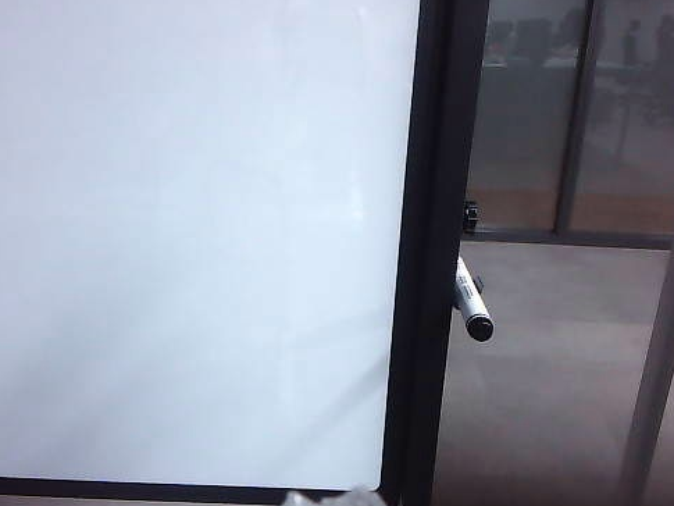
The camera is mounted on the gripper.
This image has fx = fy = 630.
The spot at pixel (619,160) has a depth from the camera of 3.03 m.
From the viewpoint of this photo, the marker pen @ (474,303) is 0.39 m away.
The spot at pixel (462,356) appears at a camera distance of 2.09 m.
